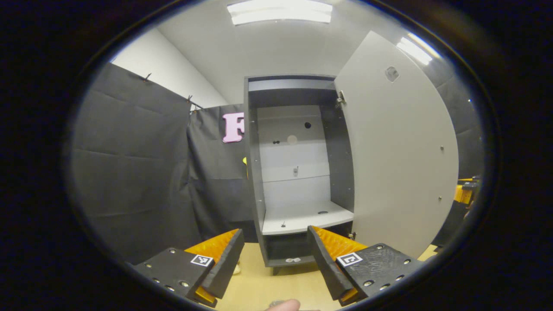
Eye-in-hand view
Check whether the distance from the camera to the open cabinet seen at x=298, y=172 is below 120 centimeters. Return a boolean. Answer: true
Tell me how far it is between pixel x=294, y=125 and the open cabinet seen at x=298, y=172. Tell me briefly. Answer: Close to 31.4 centimeters.
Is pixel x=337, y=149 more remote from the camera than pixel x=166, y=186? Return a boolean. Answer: false
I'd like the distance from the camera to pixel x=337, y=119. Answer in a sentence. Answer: The depth is 59.7 centimeters.
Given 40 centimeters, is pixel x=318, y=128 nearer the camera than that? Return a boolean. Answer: false
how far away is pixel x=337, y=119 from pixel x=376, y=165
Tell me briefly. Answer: Roughly 34.5 centimeters in a straight line.
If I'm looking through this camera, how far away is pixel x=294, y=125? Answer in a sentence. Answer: I'd estimate 78.8 centimeters.
